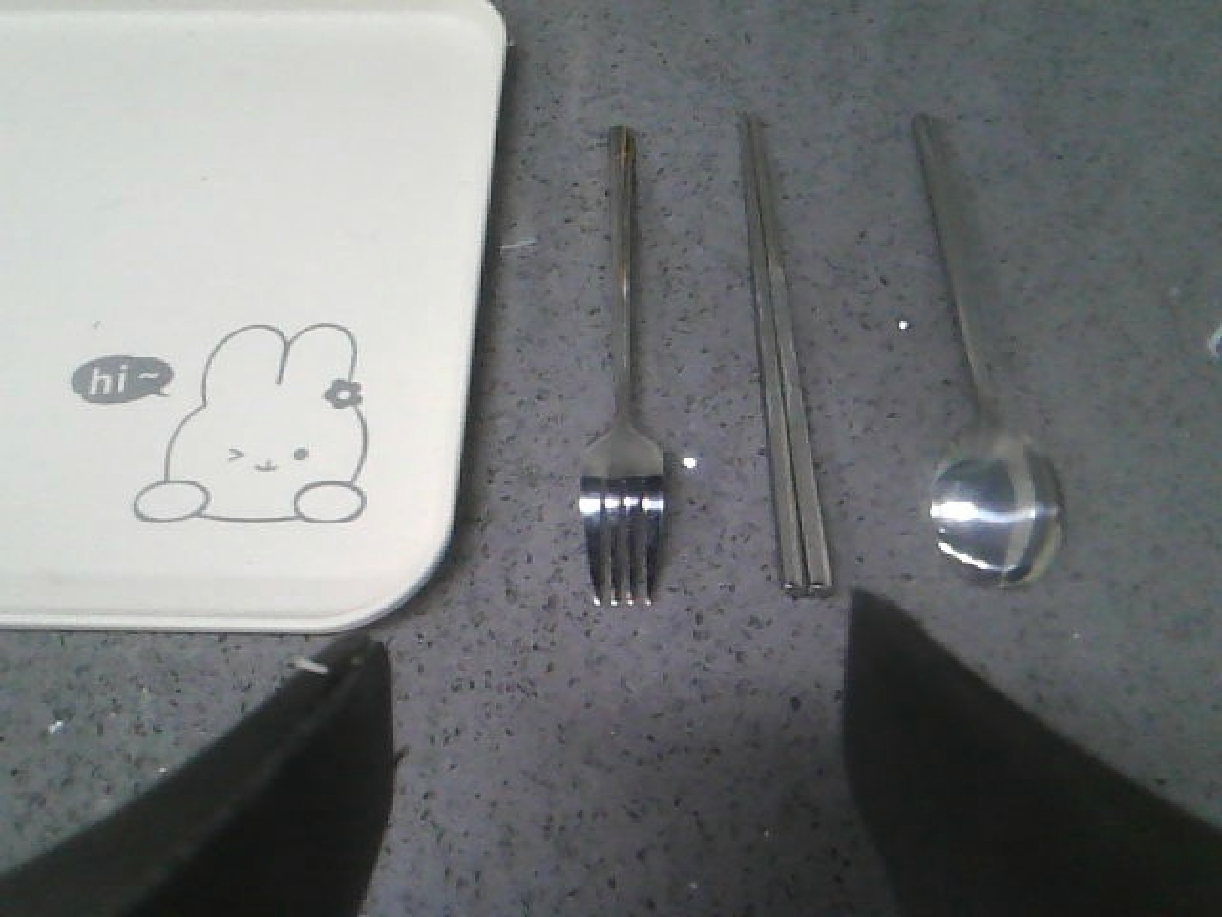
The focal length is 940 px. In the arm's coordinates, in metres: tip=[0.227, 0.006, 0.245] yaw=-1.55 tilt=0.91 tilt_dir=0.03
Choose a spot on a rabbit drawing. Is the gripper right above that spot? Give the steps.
Rabbit drawing: pixel (270, 449)
Where the gripper would land: (643, 858)
Offset right in the image ≈ -0.109 m
Offset up in the image ≈ 0.114 m
Image right, in the arm's axes = (cos(yaw), sin(yaw)) = (cos(-1.55), sin(-1.55)) = (0.021, -1.000)
Image up, in the arm's axes = (-sin(yaw), cos(yaw)) = (1.000, 0.021)
Move = offset right × image right + offset up × image up = -0.109 × (0.021, -1.000) + 0.114 × (1.000, 0.021) = (0.112, 0.111) m
Target = tip + move = (0.227, 0.006) + (0.112, 0.111) = (0.339, 0.117) m
Distance to move = √(0.112² + 0.111²) = 0.158 m
Lined up (within 0.02 m)? 0.158 ≥ 0.02, so no
